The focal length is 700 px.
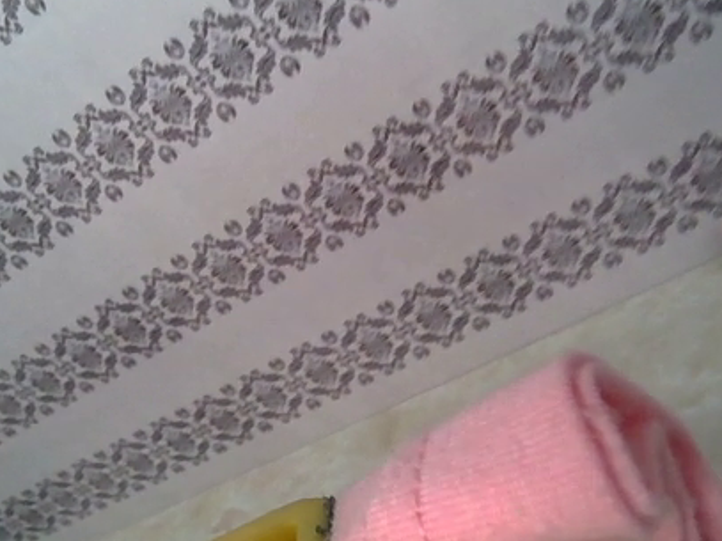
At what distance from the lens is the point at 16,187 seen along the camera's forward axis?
55.0 centimetres

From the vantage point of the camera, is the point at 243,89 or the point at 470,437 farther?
the point at 243,89

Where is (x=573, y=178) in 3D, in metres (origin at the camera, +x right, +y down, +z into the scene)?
(0.157, -0.068, 0.522)

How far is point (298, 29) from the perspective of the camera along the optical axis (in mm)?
472

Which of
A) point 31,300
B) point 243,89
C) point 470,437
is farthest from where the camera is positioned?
point 31,300

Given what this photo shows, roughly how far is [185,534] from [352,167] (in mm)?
424

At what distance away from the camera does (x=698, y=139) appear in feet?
1.64

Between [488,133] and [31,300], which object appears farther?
[31,300]

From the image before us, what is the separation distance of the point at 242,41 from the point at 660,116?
0.969 feet

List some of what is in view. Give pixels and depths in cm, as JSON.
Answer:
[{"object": "ribbed pink hem", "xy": [515, 499], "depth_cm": 6.5}]

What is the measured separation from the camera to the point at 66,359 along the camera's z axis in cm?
64.8

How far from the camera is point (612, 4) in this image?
453mm

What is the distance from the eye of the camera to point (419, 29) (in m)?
0.47

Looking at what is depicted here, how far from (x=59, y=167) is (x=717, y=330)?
506 millimetres

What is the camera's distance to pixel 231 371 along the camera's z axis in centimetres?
64.5

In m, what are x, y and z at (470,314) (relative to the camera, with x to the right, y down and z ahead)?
(0.093, 0.038, 0.595)

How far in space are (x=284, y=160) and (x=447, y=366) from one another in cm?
23.8

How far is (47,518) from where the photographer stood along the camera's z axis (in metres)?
0.78
